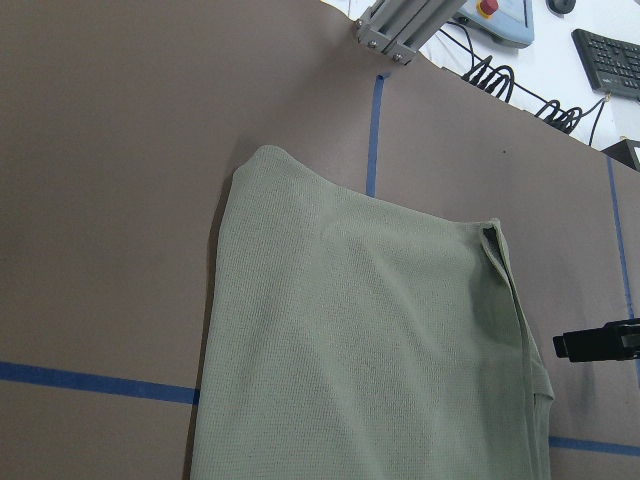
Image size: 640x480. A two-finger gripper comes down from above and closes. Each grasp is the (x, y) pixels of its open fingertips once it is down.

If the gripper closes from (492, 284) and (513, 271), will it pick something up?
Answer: Yes

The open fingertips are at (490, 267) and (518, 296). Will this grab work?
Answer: No

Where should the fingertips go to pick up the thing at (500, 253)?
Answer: [[482, 285], [520, 276]]

